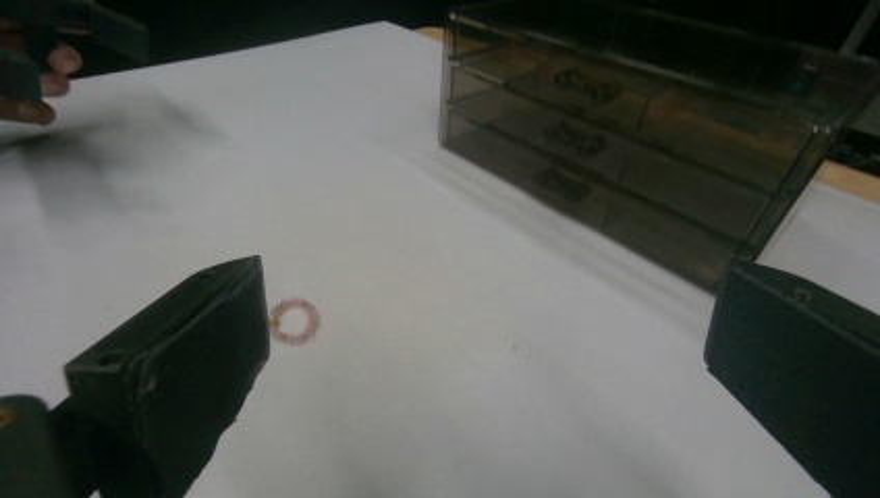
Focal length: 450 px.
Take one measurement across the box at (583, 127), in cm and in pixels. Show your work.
Real size ≈ 23.1 cm
Opposite edges: (443, 96), (807, 178)
Size in the image = √((807 - 443)² + (178 - 96)²) = 373 px
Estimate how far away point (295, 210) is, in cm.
30.0
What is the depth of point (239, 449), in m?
0.179
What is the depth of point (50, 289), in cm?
23.8
